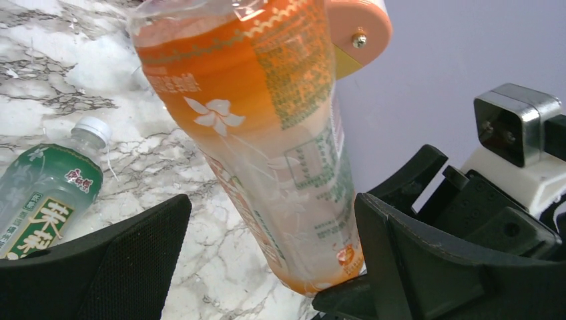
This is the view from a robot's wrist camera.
Sweeping your gaze from the left side of the picture, which of the label at (46, 223) or the orange bottle at (236, 56) would you notice later? Answer: The orange bottle
If the image were rotated 180 degrees, which side of the label at (46, 223) would the orange bottle at (236, 56) be on, left or right? Answer: Left
If the orange bottle at (236, 56) and the label at (46, 223) were towed in a line straight toward the camera, would the orange bottle at (236, 56) be in front? Answer: Yes
If pixels are streamed from the bottom row upward, does the orange bottle at (236, 56) arrive after the label at (46, 223)? Answer: Yes
